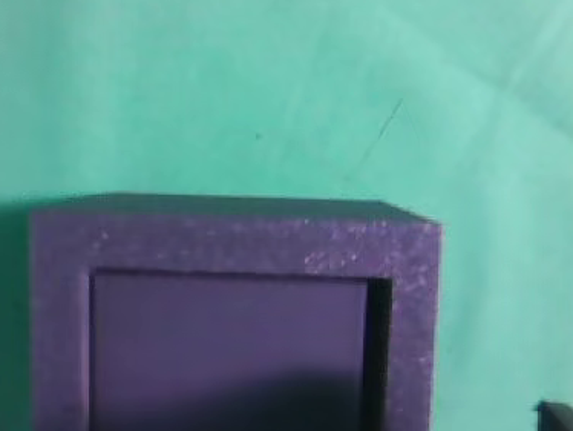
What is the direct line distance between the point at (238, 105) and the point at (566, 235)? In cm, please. ~10.8cm
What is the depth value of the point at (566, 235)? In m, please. The camera is 0.235m from the point at (566, 235).
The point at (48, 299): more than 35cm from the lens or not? No.
